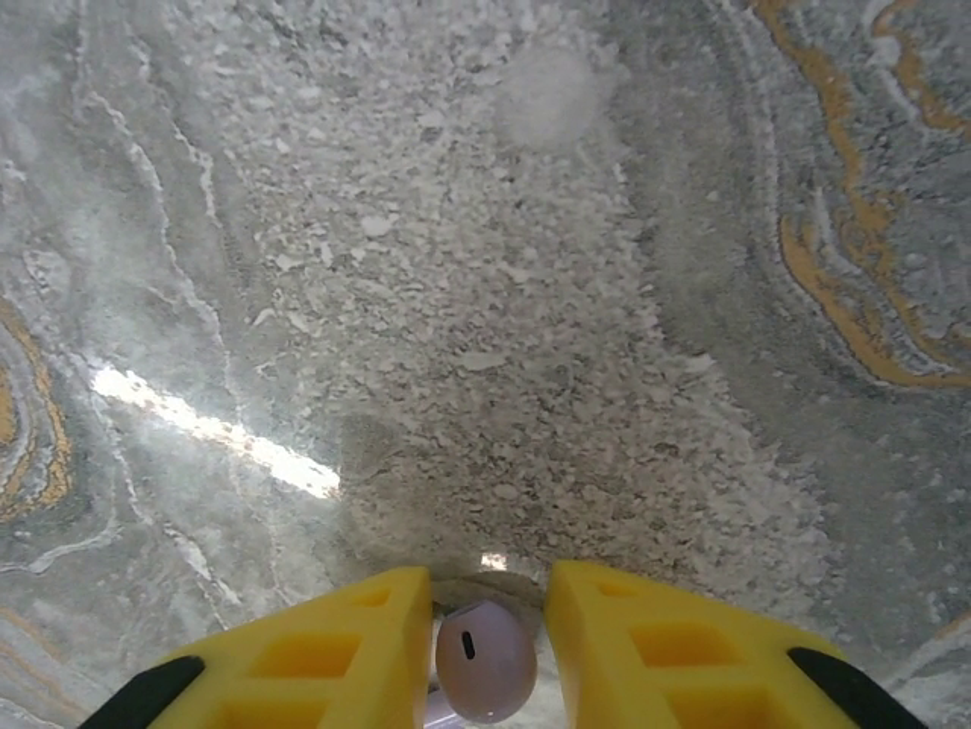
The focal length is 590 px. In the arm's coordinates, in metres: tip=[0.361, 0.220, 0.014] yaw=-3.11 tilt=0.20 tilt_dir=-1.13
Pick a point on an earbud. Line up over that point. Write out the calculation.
Earbud: at (483, 652)
Where the gripper would land: (494, 589)
Offset right in the picture ≈ -0.002 m
Offset up in the picture ≈ -0.006 m
Picture right, in the arm's axes = (cos(yaw), sin(yaw)) = (cos(-3.11), sin(-3.11)) = (-1.000, -0.032)
Picture up, in the arm's axes = (-sin(yaw), cos(yaw)) = (0.032, -1.000)
Move = offset right × picture right + offset up × picture up = -0.002 × (-1.000, -0.032) + (-0.006) × (0.032, -1.000) = (0.002, 0.006) m
New position = tip + move = (0.361, 0.220) + (0.002, 0.006) = (0.363, 0.226) m
Distance to move = √(0.002² + 0.006²) = 0.006 m
Already lined up (within 0.02 m)? 0.006 < 0.02, so yes
